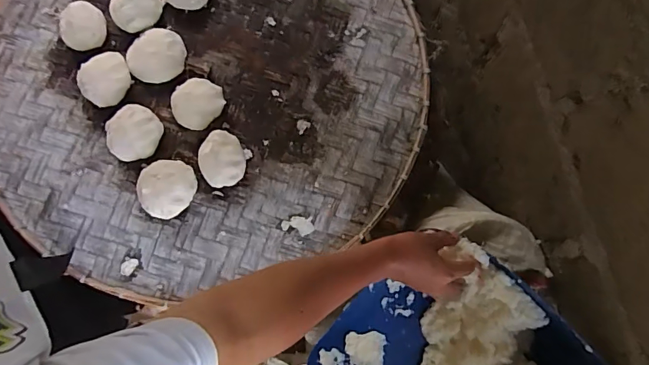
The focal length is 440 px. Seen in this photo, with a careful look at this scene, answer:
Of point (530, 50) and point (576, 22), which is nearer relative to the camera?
point (576, 22)

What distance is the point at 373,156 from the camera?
2.327ft

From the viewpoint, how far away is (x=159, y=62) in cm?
70.6

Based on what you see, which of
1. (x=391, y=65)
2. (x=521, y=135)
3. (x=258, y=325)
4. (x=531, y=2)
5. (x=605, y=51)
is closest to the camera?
(x=258, y=325)

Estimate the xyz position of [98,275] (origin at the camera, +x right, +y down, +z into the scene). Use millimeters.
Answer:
(-340, 140, 659)

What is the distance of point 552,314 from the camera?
0.588 m

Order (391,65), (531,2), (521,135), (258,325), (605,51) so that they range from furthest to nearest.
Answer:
1. (391,65)
2. (521,135)
3. (531,2)
4. (605,51)
5. (258,325)

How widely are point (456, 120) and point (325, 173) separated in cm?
35.7

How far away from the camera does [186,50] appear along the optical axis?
0.728 meters

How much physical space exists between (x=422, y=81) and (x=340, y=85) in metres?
0.138

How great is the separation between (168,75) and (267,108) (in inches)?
6.66

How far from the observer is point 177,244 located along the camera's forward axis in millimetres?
666

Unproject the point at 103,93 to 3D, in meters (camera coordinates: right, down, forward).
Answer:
(-0.345, -0.140, 0.684)

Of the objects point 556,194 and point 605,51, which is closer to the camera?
point 605,51

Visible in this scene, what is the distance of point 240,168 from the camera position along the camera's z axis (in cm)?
66.9

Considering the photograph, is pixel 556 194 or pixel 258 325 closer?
pixel 258 325

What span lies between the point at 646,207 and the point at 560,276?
0.227 meters

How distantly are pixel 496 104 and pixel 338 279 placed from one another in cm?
42.6

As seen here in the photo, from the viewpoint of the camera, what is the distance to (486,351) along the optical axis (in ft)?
2.073

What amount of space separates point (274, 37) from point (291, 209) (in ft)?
0.980

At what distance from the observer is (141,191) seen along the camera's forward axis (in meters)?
0.643

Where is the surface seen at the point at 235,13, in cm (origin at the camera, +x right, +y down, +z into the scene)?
(-15.2, -29.1, 74.9)

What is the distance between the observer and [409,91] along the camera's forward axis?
2.445ft
